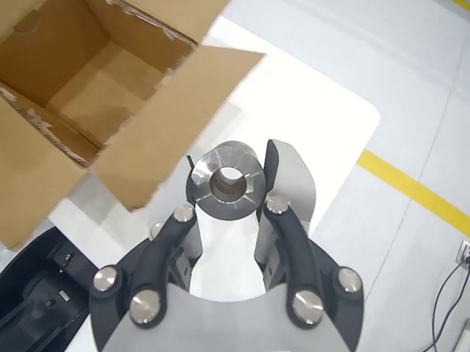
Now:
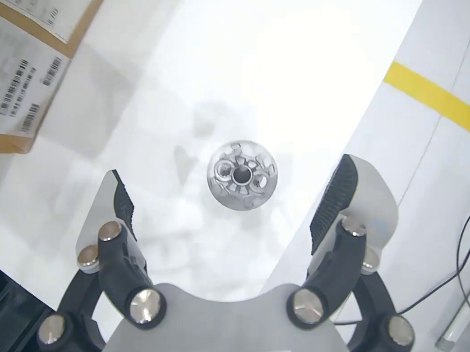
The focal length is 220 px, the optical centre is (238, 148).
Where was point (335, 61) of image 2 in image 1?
[323, 161]
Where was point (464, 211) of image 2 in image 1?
[436, 285]
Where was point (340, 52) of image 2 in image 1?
[326, 157]
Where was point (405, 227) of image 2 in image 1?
[384, 296]
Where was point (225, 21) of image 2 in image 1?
[267, 133]
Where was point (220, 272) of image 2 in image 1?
[252, 278]
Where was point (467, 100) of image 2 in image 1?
[433, 188]
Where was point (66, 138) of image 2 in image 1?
[171, 183]
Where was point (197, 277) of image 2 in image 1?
[237, 280]
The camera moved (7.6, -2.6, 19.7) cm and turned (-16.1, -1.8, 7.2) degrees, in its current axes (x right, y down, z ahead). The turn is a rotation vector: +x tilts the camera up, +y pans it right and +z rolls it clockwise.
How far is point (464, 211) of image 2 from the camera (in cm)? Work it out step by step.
Same point in image 1: (436, 285)
Lens distortion: too large to triangulate
Depth ≈ 78.5 cm
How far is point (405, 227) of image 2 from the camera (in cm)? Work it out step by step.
Same point in image 1: (384, 296)
Lens distortion: too large to triangulate
Depth ≈ 77.5 cm
